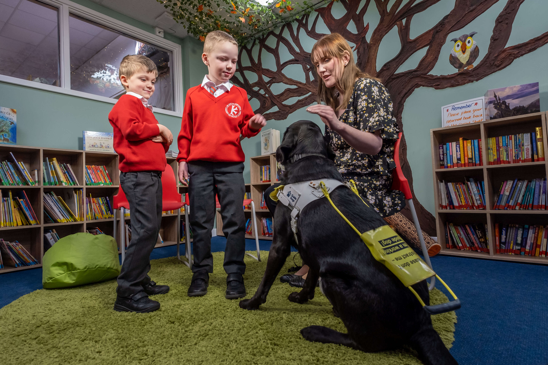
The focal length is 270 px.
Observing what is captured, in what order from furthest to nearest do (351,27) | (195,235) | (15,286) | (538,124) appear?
(351,27)
(538,124)
(15,286)
(195,235)

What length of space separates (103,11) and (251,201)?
134 inches

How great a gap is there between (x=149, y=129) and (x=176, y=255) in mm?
1948

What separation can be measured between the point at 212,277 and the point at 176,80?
12.3 ft

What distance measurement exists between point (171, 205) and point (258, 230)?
195 centimetres

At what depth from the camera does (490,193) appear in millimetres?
2477

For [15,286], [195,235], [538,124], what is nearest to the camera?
[195,235]

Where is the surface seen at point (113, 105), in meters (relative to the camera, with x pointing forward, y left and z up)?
(3.68, 2.21, 1.07)

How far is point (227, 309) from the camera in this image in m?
1.31

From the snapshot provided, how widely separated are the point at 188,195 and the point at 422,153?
102 inches

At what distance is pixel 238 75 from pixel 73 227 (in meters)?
3.33

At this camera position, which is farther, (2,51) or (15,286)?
(2,51)

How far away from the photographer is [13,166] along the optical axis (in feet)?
8.79

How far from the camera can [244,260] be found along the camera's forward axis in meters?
2.53

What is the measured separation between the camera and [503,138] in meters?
2.43

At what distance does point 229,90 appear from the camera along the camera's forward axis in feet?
5.64

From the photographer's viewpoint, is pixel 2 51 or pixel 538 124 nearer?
pixel 538 124

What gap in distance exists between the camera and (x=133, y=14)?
12.7 ft

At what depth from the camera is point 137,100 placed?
4.93 ft

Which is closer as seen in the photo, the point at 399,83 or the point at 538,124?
the point at 538,124

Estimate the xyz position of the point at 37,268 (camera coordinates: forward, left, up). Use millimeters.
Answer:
(2627, 2330, -845)

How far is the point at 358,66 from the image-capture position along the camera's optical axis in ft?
11.1

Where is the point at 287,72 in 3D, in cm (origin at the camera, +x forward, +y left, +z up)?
(408, -20, 168)
